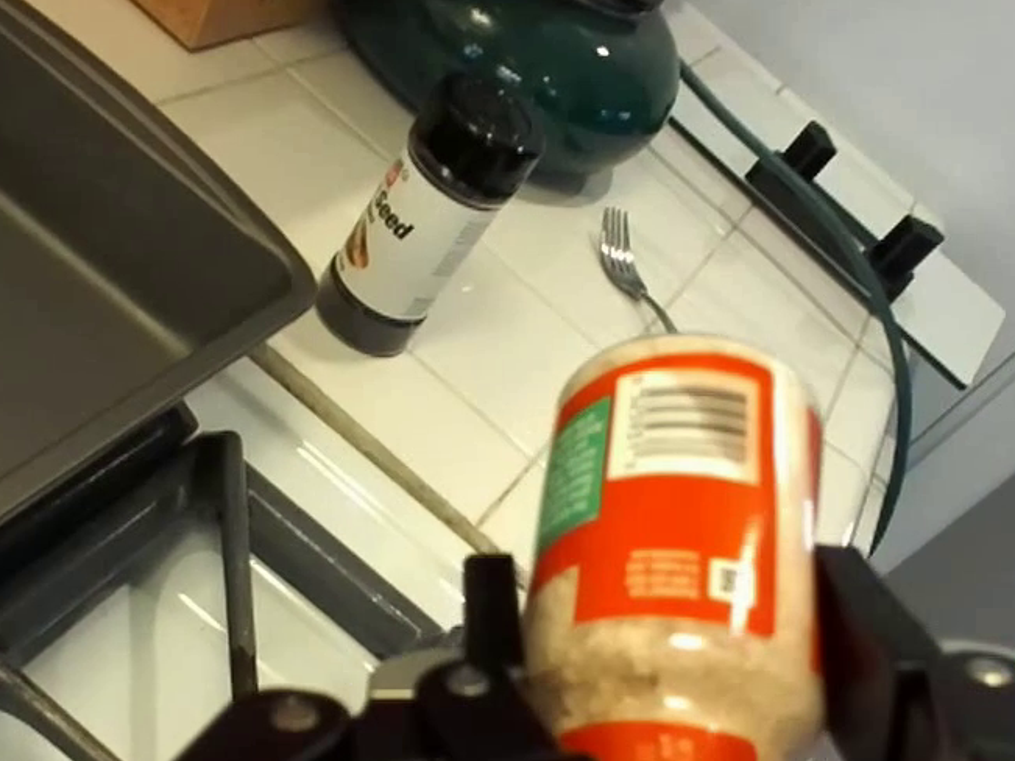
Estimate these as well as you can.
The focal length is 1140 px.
Viewed upside down, would the barcode at (688,426) look higher in the photo than the black-capped jar at (424,222)?
[A] yes [B] no
A

After flipping this image so top swaps with bottom, is the orange bottle at (679,610) on the left or right?
[A] right [B] left
A

If the rule is 'grab the black-capped jar at (424,222) unless it is farther from the camera than the barcode at (688,426)', should the black-capped jar at (424,222) be grabbed?
[A] yes [B] no
B

If the orange bottle at (679,610) were perfectly sharp in this shot, would any blur on the black-capped jar at (424,222) come from it being in front of the focus or behind the focus?
[A] in front of the focus [B] behind the focus
B

If the orange bottle at (679,610) were nudged toward the picture's centre line, which way would it travel, left or right?
[A] right [B] left
B

If you covered the half of the photo that does show the barcode at (688,426), which half would stay visible, right or left?
[A] right [B] left
B

